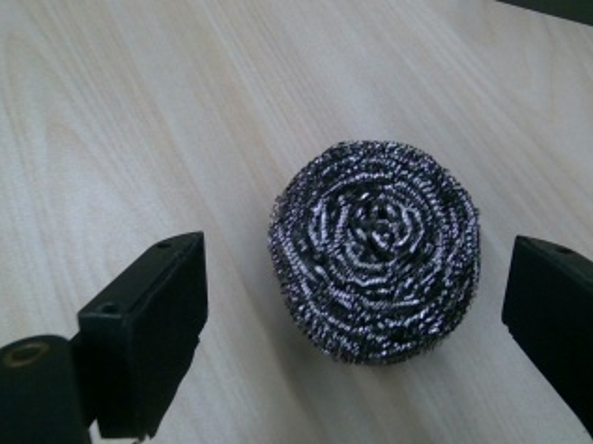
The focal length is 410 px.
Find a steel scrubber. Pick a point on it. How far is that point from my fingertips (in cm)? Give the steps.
Where the fingertips would meet: at (347, 256), depth: about 11.2 cm
Steel scrubber: at (376, 250), depth: about 10.1 cm
Ahead = object depth - fingertip depth = 10.1 - 11.2 = -1.1 cm
Right of the fingertips: about 0.7 cm
Down from the fingertips: about -0.2 cm
Straight-line distance = sqrt(ahead^2 + right^2 + down^2) = sqrt((-1.1)^2 + 0.7^2 + (-0.2)^2) = 1.3 cm
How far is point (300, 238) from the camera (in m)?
0.103
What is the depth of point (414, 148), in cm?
11.6
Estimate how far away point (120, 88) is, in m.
0.153
